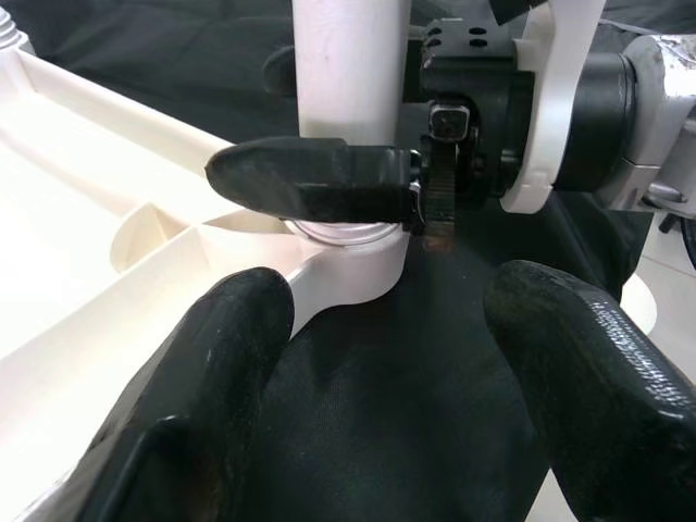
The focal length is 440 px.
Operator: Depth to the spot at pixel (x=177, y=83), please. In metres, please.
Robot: 0.305 m
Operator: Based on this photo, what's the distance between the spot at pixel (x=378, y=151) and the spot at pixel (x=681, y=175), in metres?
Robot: 0.093 m
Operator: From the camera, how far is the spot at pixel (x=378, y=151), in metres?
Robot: 0.126 m
